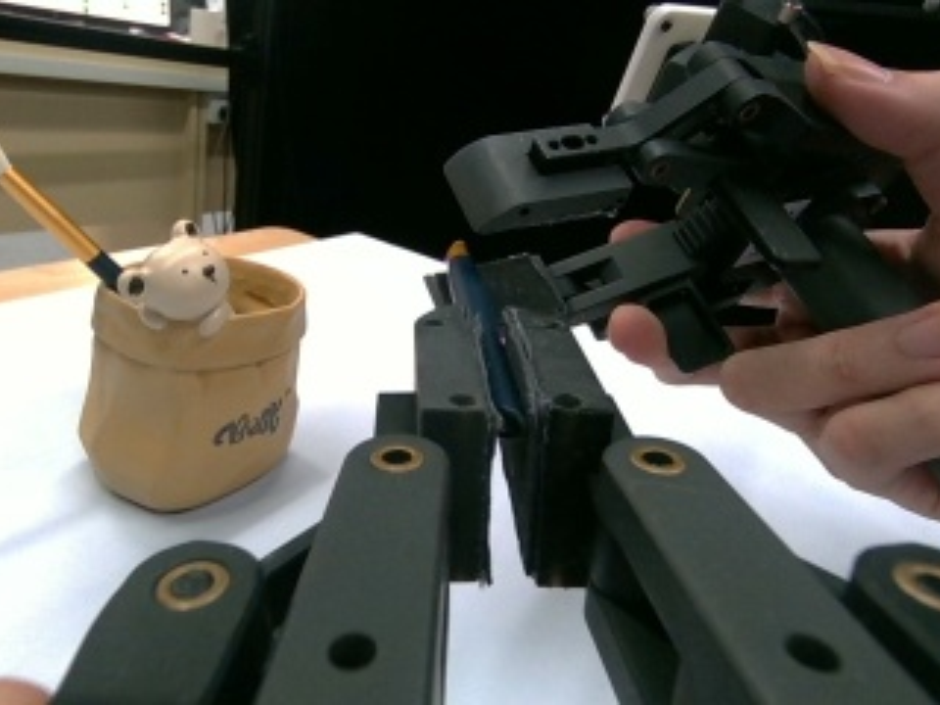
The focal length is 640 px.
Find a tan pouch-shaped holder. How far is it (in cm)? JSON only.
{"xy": [192, 395], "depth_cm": 21.9}
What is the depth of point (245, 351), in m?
0.226
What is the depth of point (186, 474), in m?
0.227
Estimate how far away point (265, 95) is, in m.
1.473
